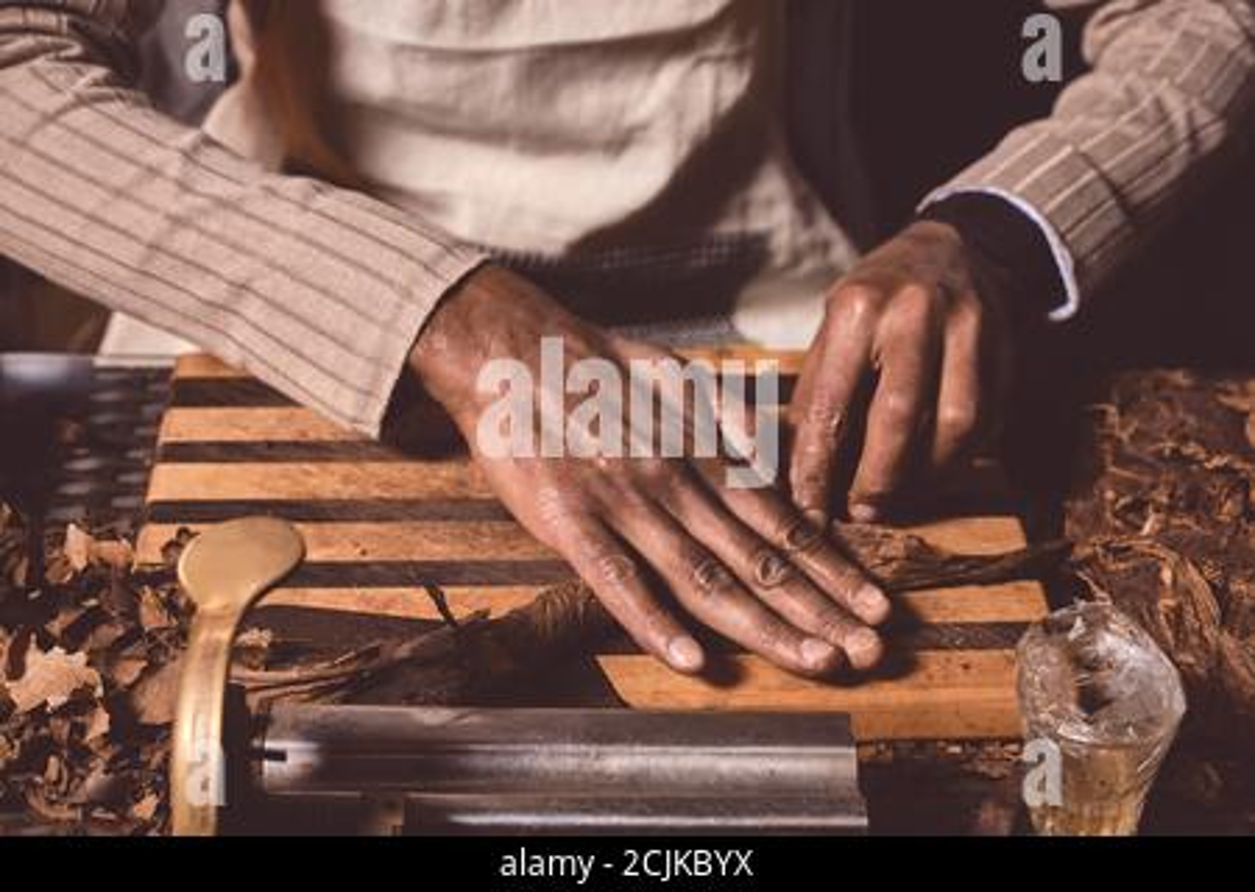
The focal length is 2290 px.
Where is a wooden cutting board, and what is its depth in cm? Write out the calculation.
Location: (500, 561)
Opposite edges: (157, 461), (1010, 678)
Span in pixels = sqrt((1010 - 157)^2 + (678 - 461)^2) = 880 px
True span ≈ 29.0 cm
Depth = focal length * true span / span in pixels = 2290 * 29.0 / 880 = 75.5 cm
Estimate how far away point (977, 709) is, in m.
0.689
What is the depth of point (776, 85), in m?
0.957
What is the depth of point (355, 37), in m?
0.884
